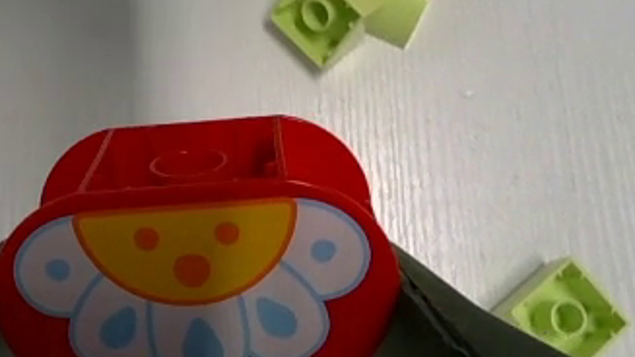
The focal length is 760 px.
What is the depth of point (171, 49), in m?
0.312
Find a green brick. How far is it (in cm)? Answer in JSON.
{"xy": [321, 12], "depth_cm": 29.7}
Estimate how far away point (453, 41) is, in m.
0.315
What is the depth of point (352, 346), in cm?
11.8
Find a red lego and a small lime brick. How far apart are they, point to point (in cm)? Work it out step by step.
Red lego: pixel (208, 259), depth: about 11.4 cm
Small lime brick: pixel (558, 307), depth: about 27.6 cm
Offset across the image: about 12.7 cm
Depth offset = 27.6 - 11.4 = 16.2 cm
Total distance = sqrt(offset across the image^2 + depth offset^2) = sqrt(12.7^2 + 16.2^2) = 20.6 cm
